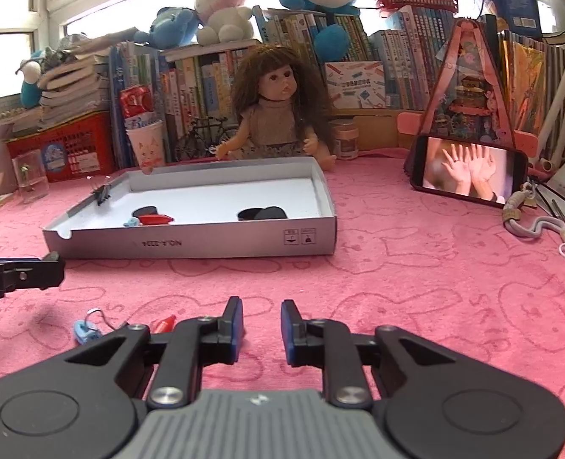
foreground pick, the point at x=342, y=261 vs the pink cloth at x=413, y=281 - The pink cloth at x=413, y=281
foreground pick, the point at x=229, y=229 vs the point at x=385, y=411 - The point at x=385, y=411
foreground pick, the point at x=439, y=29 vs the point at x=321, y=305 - The point at x=321, y=305
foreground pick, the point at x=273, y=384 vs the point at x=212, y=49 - The point at x=273, y=384
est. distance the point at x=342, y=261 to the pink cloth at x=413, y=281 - 63 mm
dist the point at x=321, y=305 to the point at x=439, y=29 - 650 mm
